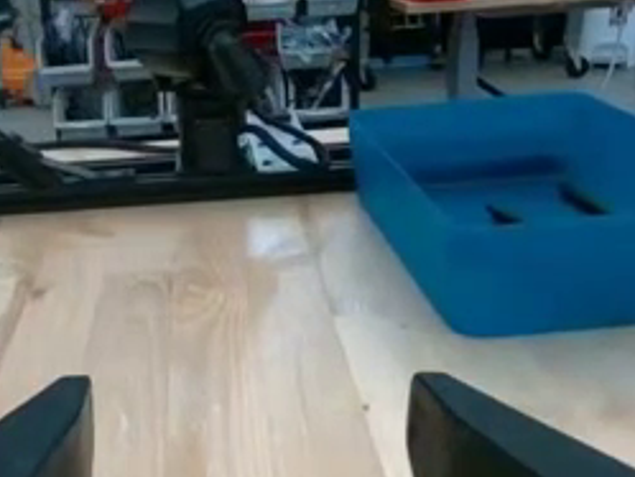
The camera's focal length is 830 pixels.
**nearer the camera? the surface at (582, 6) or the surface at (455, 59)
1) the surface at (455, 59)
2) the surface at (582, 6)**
2) the surface at (582, 6)

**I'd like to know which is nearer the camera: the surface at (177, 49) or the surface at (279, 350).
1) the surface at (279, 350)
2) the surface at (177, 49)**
1) the surface at (279, 350)

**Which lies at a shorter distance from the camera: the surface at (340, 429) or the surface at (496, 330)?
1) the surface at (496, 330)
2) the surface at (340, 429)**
2) the surface at (340, 429)

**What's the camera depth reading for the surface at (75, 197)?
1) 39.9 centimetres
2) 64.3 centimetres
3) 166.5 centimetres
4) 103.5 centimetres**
2) 64.3 centimetres

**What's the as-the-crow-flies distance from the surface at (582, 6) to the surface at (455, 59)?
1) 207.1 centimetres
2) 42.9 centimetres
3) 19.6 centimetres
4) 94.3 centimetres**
2) 42.9 centimetres

